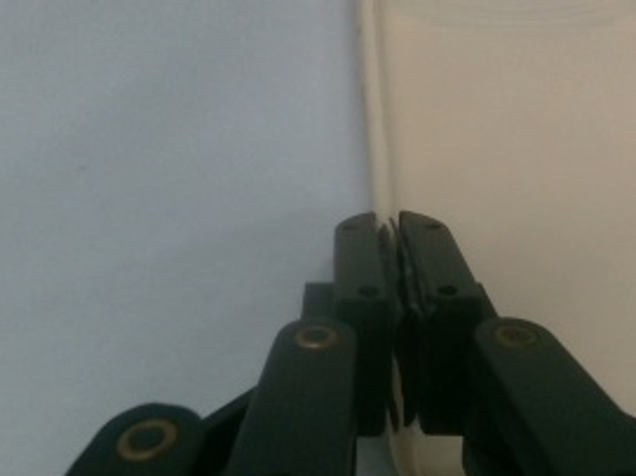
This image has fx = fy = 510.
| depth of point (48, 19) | 12 cm |
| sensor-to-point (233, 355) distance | 11 cm |
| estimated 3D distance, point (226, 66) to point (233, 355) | 7 cm |
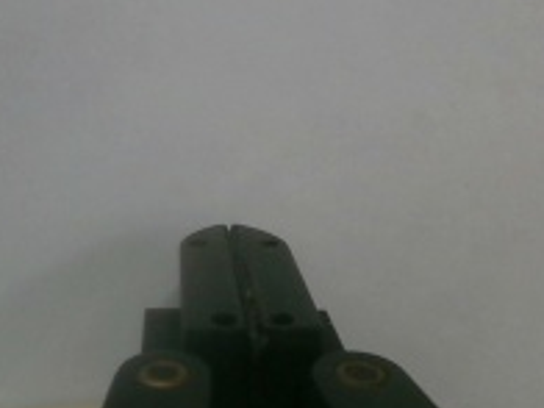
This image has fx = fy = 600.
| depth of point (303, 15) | 15 cm |
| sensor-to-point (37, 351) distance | 10 cm |
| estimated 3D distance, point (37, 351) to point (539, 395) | 10 cm |
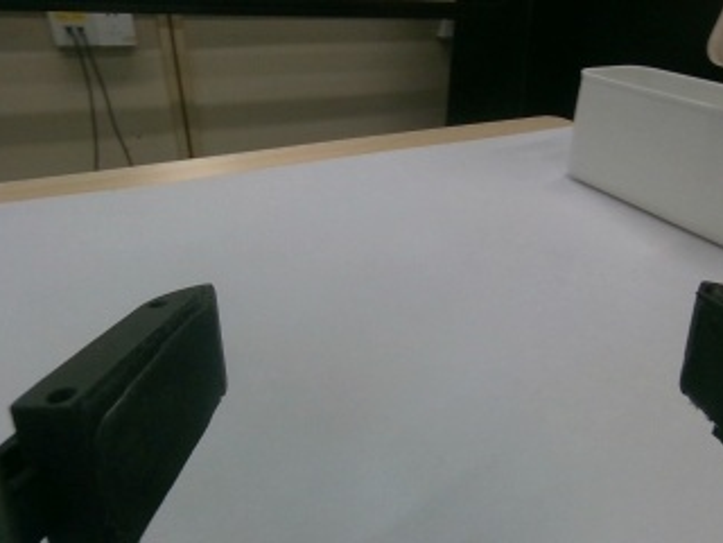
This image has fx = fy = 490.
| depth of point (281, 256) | 32 cm |
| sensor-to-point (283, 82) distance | 155 cm |
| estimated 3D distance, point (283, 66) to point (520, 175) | 126 cm |
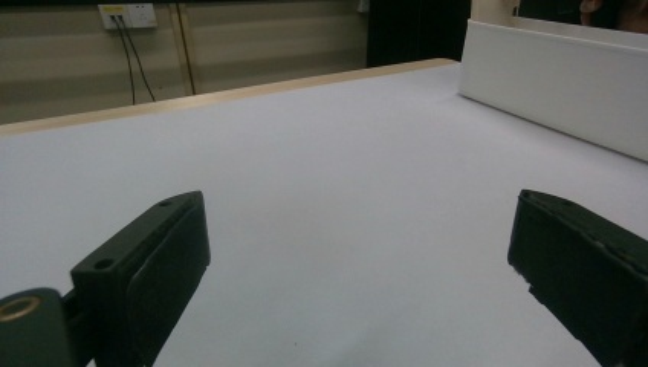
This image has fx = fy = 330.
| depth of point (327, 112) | 39 cm |
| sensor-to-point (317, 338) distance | 17 cm |
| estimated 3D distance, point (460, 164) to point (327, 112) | 16 cm |
